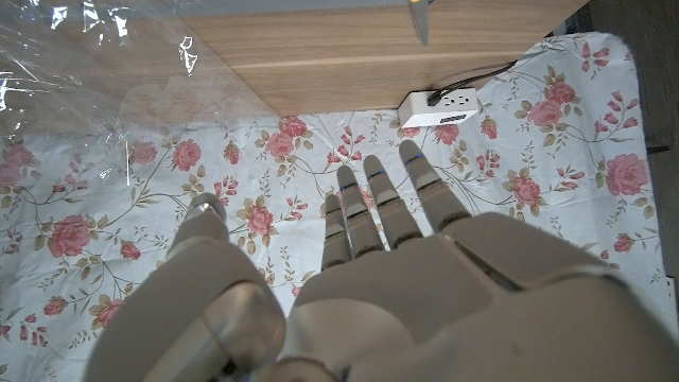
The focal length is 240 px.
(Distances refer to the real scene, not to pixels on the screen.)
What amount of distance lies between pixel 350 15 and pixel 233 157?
36.5cm

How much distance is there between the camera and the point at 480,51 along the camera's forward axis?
371 millimetres

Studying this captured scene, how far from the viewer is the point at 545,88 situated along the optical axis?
50.9 centimetres

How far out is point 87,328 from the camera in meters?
0.475

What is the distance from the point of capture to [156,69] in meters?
0.331

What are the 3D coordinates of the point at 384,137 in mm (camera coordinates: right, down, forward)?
(113, -124, 531)

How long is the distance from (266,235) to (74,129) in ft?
1.425

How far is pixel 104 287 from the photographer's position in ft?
1.604

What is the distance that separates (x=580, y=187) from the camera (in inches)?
19.60

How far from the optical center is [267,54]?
0.330 metres

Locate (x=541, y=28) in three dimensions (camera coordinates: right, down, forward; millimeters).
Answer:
(292, -219, 333)

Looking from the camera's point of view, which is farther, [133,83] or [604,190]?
[604,190]

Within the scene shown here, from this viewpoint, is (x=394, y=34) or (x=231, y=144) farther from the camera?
(x=231, y=144)

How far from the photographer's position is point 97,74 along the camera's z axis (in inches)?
12.91

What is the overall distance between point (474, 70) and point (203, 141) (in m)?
0.563

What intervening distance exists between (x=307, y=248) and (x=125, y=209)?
39.6cm

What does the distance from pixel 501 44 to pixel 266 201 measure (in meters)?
0.484

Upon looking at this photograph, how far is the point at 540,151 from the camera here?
513mm

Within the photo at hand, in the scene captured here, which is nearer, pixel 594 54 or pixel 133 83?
pixel 133 83

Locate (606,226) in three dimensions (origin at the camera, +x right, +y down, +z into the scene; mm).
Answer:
(563, 55, 489)

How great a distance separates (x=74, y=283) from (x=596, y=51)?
1.187m
